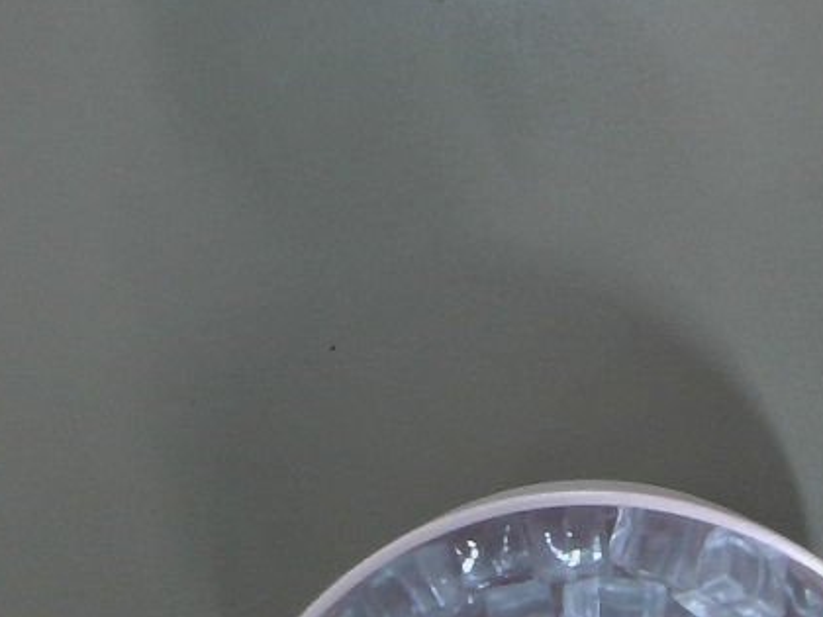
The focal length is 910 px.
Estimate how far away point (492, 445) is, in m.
0.318
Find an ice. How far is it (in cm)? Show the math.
Pixel: (610, 612)
Opposite edges: (563, 614), (663, 614)
Size in pixels = 663 - 563 = 100 px
Physical size ~ 2.6 cm
Depth = focal length * physical size / size in pixels = 910 * 2.6 / 100 = 23.7 cm
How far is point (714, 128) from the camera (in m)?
0.319
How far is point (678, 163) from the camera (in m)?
0.319
